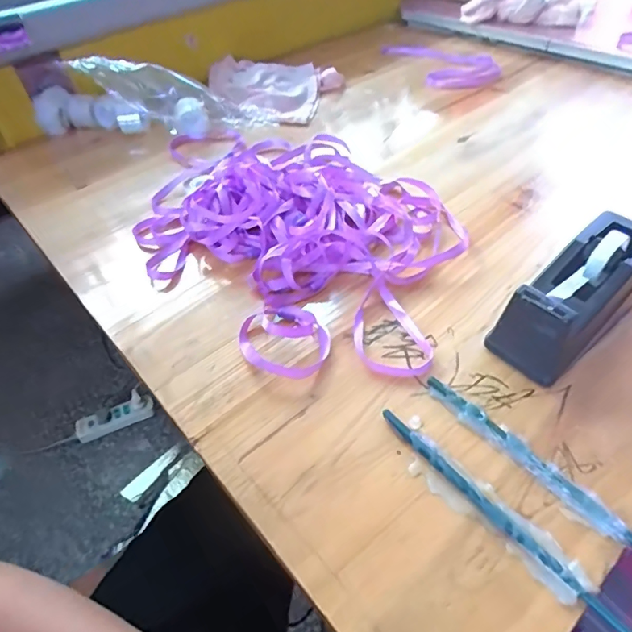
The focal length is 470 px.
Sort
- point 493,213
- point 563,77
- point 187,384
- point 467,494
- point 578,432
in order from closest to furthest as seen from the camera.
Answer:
point 467,494
point 578,432
point 187,384
point 493,213
point 563,77

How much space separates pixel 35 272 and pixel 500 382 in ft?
5.917

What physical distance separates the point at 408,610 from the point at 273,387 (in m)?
0.177

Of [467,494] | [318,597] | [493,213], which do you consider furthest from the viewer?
[493,213]

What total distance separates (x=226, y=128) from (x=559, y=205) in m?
0.457

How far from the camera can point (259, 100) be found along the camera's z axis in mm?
724

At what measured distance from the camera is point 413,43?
3.042 ft

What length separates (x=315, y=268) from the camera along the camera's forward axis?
0.459 meters

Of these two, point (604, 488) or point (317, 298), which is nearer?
point (604, 488)

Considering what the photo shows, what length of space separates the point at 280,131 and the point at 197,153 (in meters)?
0.128

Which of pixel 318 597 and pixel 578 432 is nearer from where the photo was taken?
pixel 318 597

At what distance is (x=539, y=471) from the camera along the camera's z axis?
12.22 inches

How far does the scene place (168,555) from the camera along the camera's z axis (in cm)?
52.2

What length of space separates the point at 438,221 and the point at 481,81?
1.393 feet

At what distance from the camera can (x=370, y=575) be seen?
0.278 metres

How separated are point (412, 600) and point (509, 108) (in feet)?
2.285

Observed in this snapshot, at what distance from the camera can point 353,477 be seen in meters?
0.321

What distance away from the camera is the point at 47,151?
2.256 feet

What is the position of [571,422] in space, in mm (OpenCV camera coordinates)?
(185, 78, 342)

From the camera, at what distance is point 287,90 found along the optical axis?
754 millimetres

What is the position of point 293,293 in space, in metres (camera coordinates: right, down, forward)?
(-0.021, -0.022, 0.443)

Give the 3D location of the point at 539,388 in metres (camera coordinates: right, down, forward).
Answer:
(0.172, 0.055, 0.362)

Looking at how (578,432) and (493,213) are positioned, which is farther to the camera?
(493,213)
